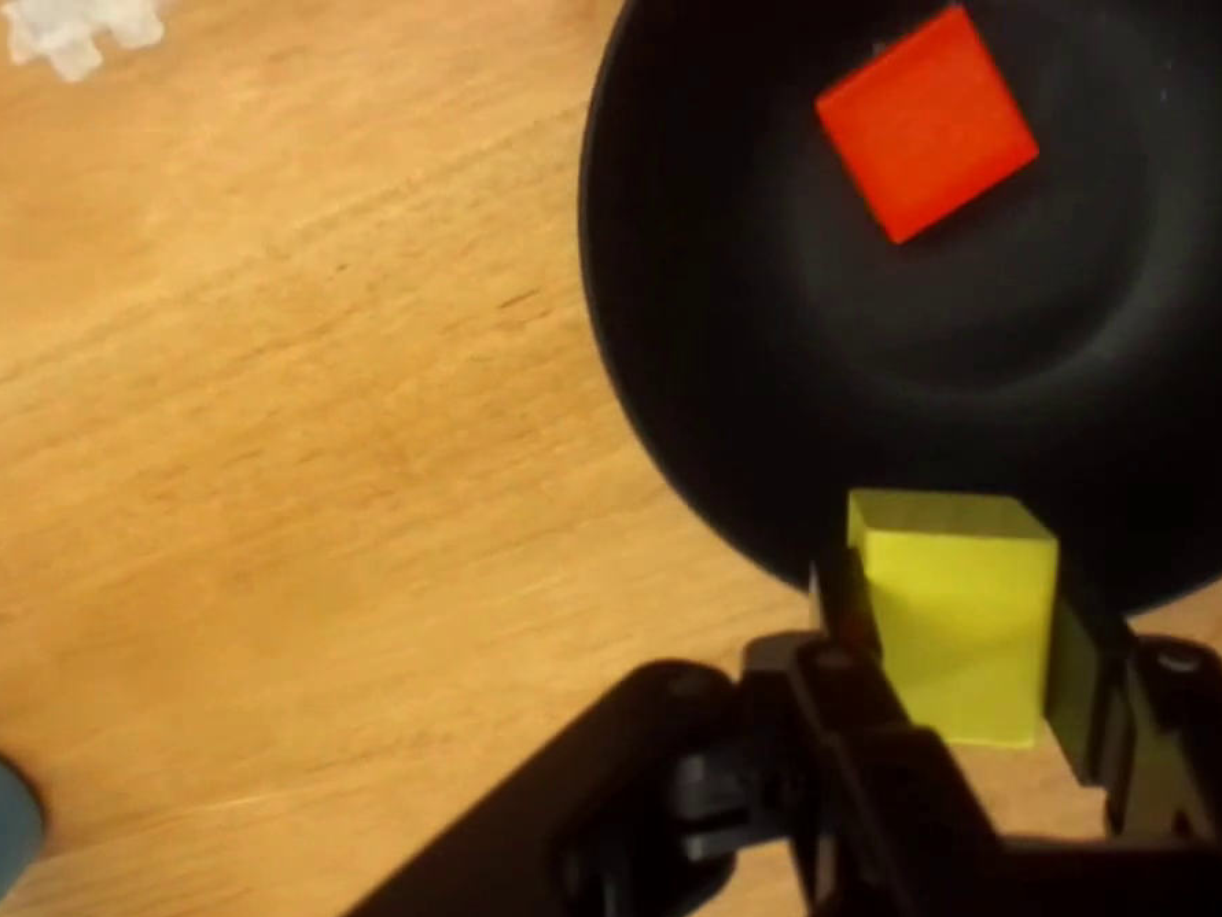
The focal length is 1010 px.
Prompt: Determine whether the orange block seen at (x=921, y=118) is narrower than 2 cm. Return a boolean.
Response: false

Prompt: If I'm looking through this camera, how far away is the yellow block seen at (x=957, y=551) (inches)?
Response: approx. 5.9 in

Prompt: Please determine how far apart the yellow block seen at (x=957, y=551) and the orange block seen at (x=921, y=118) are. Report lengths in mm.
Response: approx. 117 mm

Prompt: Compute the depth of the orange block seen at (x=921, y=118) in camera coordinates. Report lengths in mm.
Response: approx. 221 mm

